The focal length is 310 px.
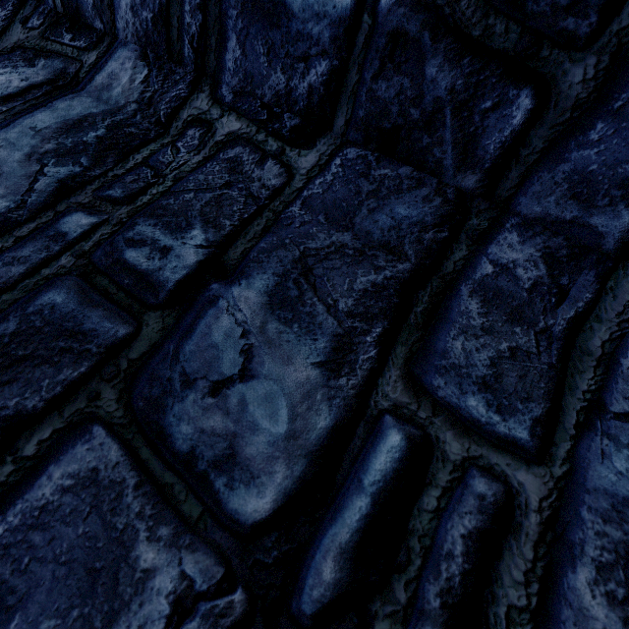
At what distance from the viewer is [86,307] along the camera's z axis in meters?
0.93

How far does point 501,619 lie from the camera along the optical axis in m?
0.63

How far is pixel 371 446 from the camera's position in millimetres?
776

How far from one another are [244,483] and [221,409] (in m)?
0.18

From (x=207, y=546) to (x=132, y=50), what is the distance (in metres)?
2.00

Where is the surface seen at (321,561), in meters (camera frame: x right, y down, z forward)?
(0.02, 0.52, 0.66)

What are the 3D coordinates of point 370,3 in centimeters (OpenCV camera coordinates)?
(17, -94, 95)

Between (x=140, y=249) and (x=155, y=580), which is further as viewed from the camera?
(x=140, y=249)

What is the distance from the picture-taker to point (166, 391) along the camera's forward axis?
0.82 m

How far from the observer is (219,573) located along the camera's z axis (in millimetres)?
647

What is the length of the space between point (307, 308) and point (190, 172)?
0.76 m

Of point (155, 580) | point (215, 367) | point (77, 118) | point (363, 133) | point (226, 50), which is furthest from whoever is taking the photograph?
point (77, 118)

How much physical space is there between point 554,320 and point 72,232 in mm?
1581

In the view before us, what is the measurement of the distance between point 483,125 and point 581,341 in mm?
716

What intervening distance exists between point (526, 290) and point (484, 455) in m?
0.53

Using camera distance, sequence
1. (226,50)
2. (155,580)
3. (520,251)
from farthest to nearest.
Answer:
(226,50) → (520,251) → (155,580)

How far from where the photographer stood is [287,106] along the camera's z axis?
1245 millimetres

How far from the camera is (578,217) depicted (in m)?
0.95

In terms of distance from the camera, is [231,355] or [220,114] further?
[220,114]

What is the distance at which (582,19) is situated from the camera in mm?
738

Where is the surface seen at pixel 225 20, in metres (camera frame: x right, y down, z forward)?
(-0.34, -1.13, 1.21)

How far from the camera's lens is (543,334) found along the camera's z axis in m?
0.95

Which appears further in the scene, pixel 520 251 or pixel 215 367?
pixel 520 251
